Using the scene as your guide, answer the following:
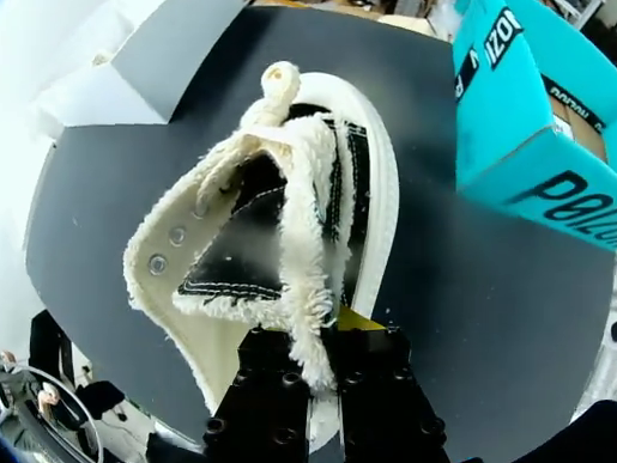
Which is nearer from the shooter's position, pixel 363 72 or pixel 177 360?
pixel 177 360

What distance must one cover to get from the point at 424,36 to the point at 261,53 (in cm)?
26.3

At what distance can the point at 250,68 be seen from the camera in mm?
298

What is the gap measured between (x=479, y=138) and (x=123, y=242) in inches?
17.00

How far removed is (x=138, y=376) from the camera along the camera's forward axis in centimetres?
24.1

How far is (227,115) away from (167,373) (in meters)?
0.332

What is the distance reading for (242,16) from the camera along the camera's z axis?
328mm

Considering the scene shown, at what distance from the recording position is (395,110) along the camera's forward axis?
0.266 meters

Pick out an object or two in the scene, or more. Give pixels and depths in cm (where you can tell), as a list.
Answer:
- white box (145,64): 21.0 cm
- shoe (290,229)
- teal shoebox (542,170): 13.1 cm

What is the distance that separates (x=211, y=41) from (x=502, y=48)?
1.341ft

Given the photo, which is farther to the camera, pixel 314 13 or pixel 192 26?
pixel 314 13

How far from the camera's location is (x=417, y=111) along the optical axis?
26.4cm

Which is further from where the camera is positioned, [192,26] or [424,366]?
[192,26]

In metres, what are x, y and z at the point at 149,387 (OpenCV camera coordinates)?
(-0.213, 0.207, 0.238)

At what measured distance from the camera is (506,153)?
0.144 meters

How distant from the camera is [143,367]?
0.243m

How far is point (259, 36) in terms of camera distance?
0.311 meters

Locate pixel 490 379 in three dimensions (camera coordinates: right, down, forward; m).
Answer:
(0.207, 0.181, 0.201)
